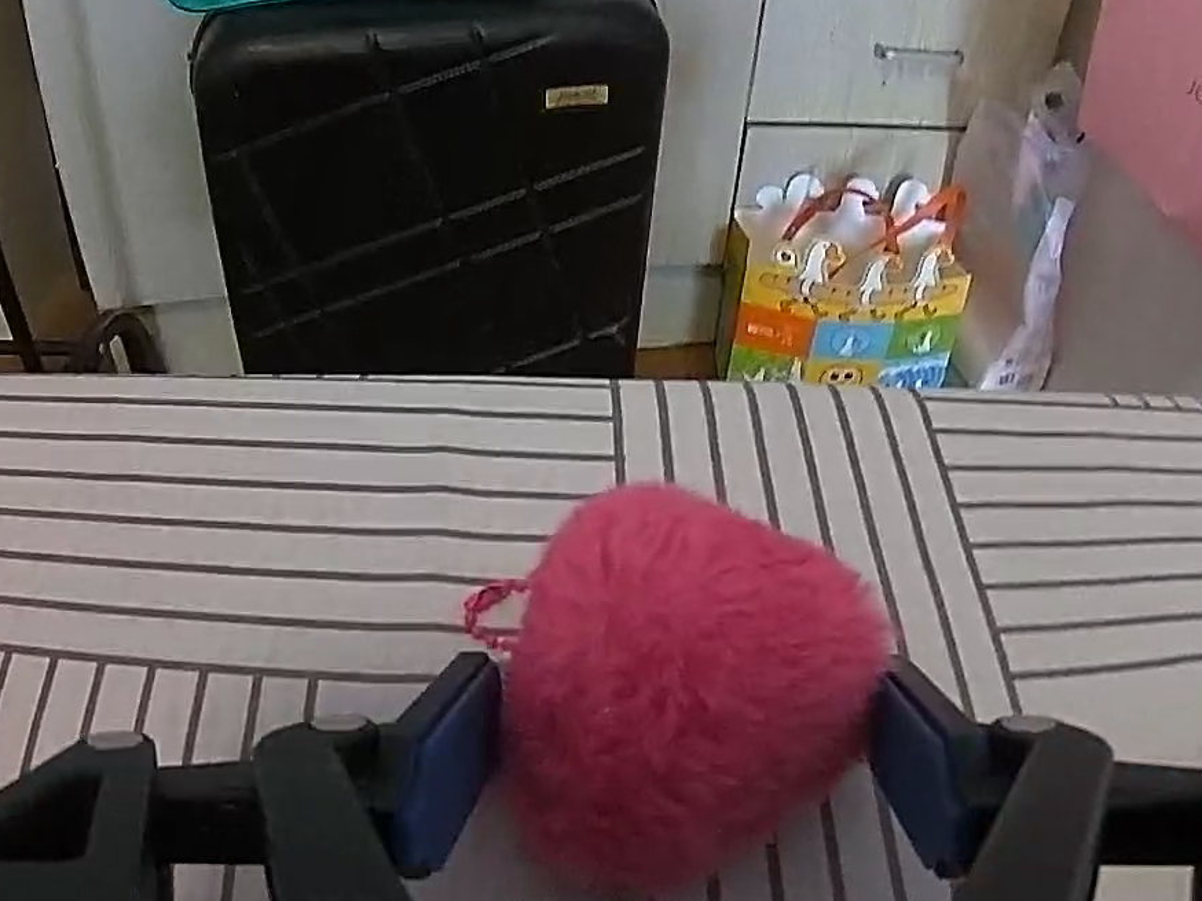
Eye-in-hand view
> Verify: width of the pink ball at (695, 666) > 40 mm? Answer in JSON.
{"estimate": true}
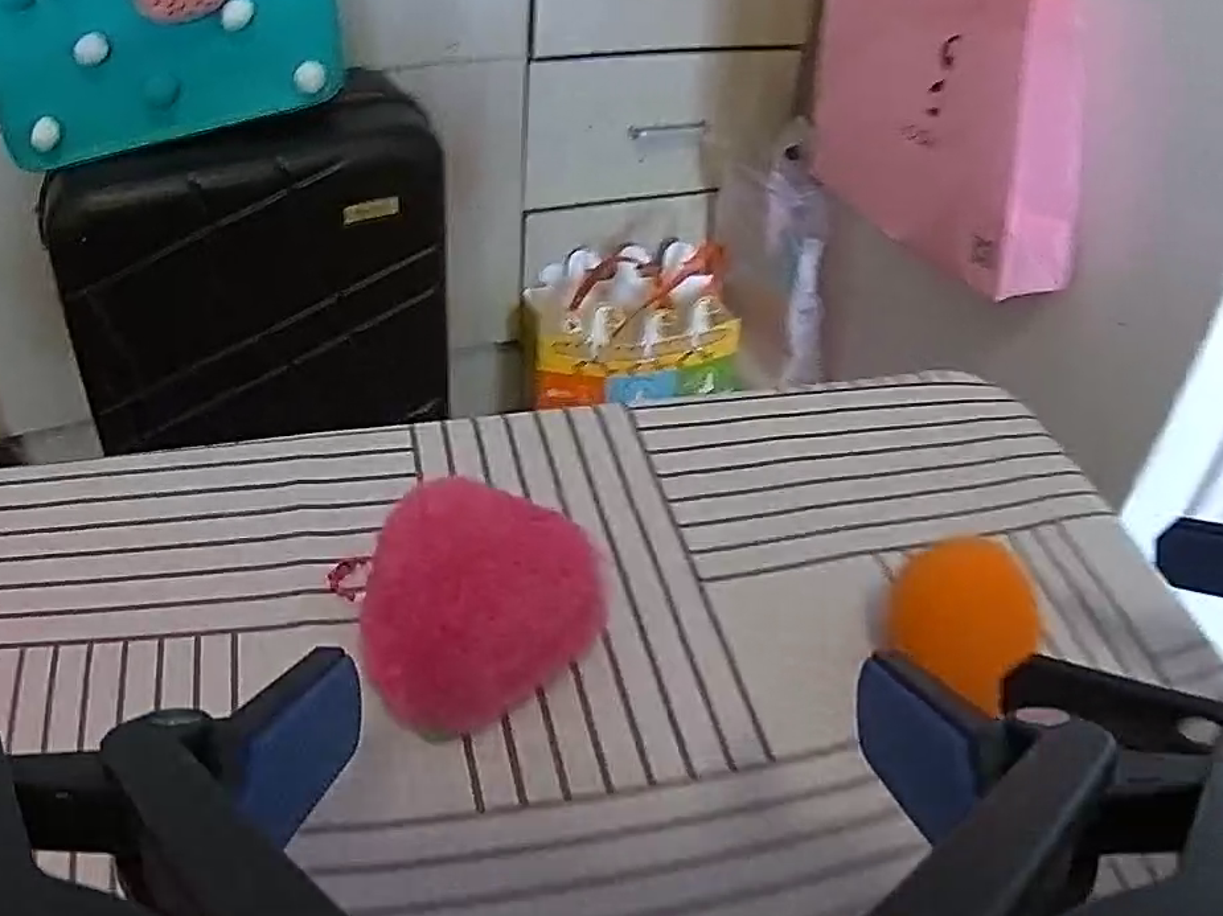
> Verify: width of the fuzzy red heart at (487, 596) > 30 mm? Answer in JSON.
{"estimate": true}
